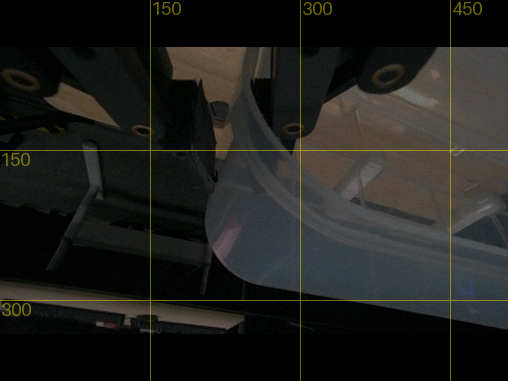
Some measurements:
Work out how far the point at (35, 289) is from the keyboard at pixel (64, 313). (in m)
The distance is about 0.28 m.
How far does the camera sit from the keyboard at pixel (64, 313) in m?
That's 1.08 m.
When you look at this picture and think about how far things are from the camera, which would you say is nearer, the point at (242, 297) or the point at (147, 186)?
Closer: the point at (147, 186)
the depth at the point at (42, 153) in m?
1.42 m or so.
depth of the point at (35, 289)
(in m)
Depth: 0.87 m.
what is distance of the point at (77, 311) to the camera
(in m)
Depth: 1.06 m.
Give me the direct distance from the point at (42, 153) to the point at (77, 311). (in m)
~0.91 m
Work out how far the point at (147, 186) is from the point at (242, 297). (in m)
Estimated: 1.04 m.
